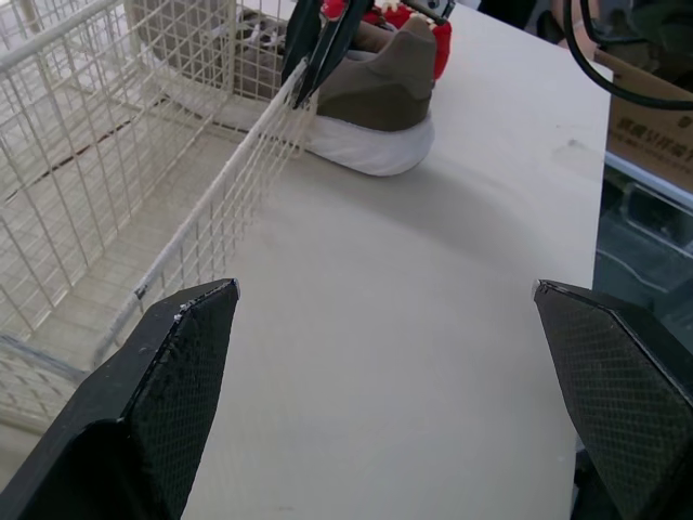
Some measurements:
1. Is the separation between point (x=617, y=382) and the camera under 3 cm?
nope
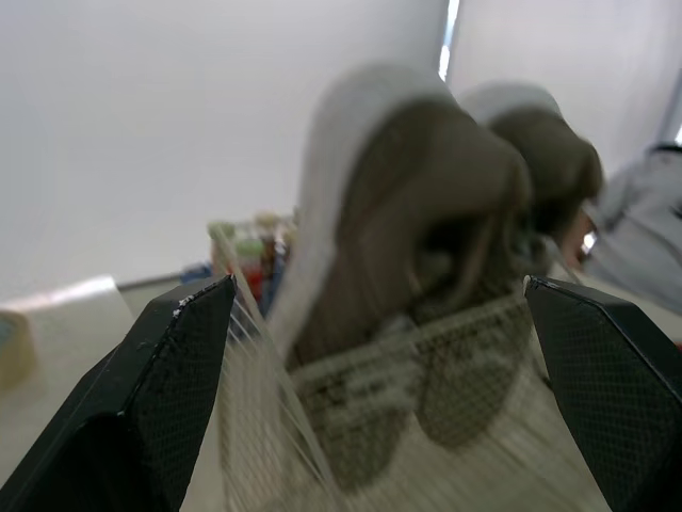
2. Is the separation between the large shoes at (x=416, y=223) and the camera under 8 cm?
nope
